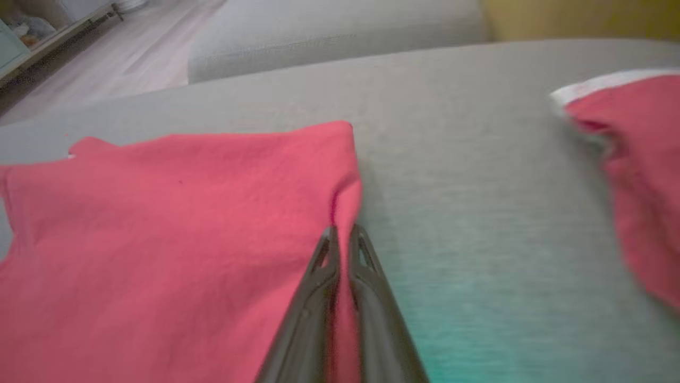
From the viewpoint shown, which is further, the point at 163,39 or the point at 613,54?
the point at 163,39

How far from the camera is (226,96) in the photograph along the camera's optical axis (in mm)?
247

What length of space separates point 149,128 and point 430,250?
0.847 feet

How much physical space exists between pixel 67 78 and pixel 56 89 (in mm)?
112

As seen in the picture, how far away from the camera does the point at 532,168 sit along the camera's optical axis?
144 millimetres

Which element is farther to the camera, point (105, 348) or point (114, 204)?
point (114, 204)

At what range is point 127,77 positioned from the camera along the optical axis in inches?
53.14

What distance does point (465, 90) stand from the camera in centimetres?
19.9

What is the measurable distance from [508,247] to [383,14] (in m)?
0.433

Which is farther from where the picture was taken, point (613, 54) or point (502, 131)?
point (613, 54)

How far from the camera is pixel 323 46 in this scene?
41.7 centimetres

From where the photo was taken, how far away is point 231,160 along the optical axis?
154 mm

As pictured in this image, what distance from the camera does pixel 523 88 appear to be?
7.56 inches

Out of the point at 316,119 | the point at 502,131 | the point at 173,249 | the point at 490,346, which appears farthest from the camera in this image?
the point at 316,119

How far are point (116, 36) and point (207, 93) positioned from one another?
257.3 cm

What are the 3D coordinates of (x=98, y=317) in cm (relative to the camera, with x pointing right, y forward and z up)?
(-10.3, 10.6, -4.5)

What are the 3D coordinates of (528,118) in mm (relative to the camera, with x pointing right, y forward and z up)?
(123, 168, 62)

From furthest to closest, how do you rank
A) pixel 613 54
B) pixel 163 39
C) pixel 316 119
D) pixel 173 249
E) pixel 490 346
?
pixel 163 39 > pixel 613 54 > pixel 316 119 > pixel 173 249 > pixel 490 346

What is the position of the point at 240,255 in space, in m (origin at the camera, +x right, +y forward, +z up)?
(-0.046, 0.119, -0.020)

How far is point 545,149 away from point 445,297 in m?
0.113

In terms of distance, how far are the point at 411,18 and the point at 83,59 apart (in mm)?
2429

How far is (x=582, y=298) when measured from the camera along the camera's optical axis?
105mm

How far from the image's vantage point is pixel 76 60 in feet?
5.644
